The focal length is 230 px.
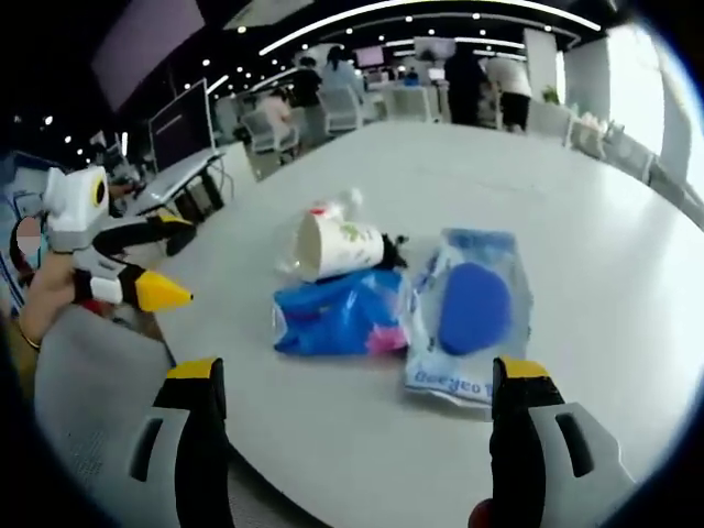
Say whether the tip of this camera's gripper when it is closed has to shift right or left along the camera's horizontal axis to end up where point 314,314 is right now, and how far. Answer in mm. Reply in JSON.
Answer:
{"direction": "left", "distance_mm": 52}

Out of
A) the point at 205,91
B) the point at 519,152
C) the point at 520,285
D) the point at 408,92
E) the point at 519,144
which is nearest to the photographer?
the point at 520,285

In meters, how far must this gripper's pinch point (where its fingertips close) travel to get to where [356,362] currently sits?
0.09

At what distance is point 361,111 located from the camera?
2.07 metres

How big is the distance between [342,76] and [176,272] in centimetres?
278.0

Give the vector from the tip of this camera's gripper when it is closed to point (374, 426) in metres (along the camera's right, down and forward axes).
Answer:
(0.003, 0.080, 0.027)

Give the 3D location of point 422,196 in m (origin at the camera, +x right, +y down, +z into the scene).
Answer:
(0.120, -0.115, 0.400)

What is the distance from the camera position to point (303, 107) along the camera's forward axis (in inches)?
109.96

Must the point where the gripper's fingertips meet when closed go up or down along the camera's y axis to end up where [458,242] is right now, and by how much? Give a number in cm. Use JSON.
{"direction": "up", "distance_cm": 7.7}

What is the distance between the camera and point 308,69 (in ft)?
7.99

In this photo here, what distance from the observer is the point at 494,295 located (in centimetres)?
21.0

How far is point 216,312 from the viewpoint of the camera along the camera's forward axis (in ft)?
0.91

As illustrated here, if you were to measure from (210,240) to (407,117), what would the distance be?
7.223 feet

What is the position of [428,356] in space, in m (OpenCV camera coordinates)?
(0.063, 0.085, 0.186)

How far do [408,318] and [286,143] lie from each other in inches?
106.51

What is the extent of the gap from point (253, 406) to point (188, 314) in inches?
7.79

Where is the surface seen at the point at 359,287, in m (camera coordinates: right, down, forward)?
(0.002, 0.026, 0.215)

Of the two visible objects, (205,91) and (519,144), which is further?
(519,144)

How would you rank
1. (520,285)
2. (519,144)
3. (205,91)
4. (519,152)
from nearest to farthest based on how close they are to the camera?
1. (520,285)
2. (205,91)
3. (519,152)
4. (519,144)

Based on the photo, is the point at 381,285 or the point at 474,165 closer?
the point at 381,285

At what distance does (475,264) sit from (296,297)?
199 millimetres

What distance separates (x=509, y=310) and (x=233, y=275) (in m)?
0.37

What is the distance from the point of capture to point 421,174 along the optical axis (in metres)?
0.47

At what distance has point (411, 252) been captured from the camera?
29.7 centimetres

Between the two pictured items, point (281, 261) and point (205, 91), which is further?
point (205, 91)

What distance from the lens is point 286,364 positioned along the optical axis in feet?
0.69

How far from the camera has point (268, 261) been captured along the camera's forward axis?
33.8 centimetres
